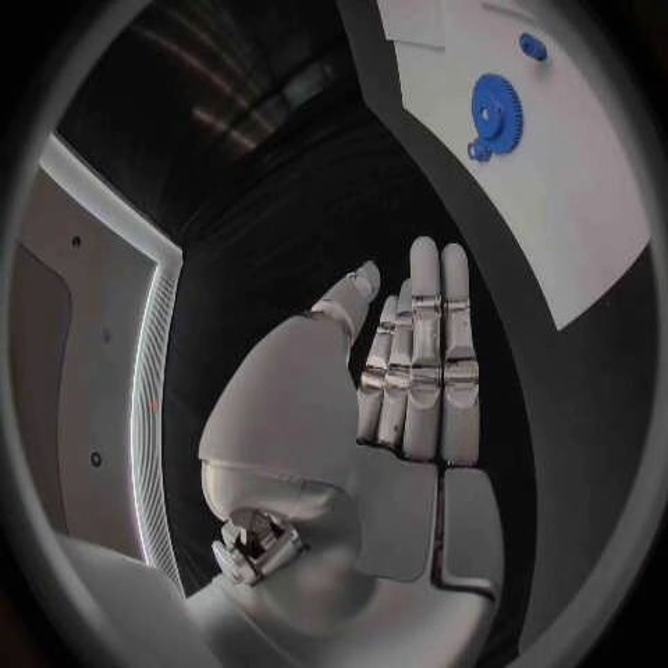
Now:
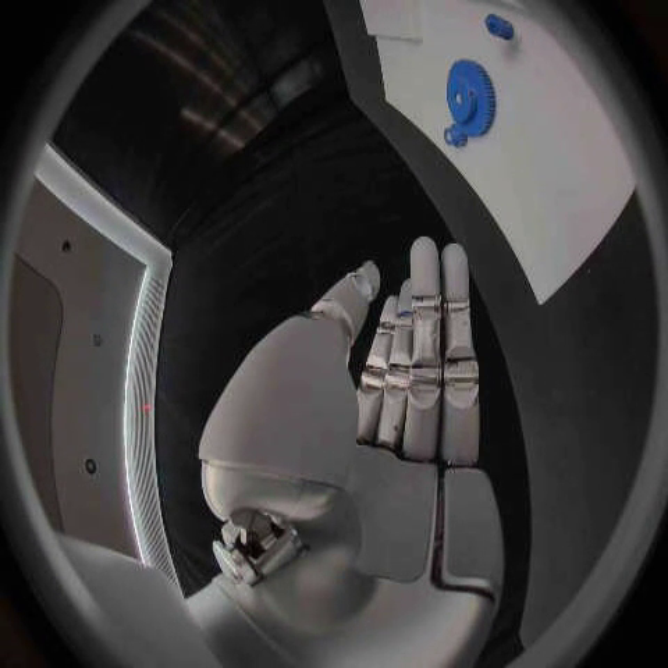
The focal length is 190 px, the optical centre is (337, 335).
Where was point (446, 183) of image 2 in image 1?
[465, 196]
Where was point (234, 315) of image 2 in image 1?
[244, 316]
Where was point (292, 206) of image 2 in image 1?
[305, 209]
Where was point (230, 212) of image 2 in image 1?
[241, 212]
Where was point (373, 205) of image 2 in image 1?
[387, 210]
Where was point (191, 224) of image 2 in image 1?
[202, 223]
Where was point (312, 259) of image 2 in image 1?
[324, 263]
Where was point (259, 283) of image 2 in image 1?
[270, 285]
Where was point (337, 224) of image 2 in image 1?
[350, 229]
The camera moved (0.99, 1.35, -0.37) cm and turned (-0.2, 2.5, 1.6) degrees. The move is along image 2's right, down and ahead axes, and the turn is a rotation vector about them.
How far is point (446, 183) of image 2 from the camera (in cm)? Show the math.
Match in image 1: (465, 196)
Lens distortion: too large to triangulate
Depth by eye ≈ 20.5 cm
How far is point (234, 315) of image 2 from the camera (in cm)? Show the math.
Match in image 1: (244, 316)
Lens distortion: too large to triangulate
Depth by eye ≈ 85.4 cm
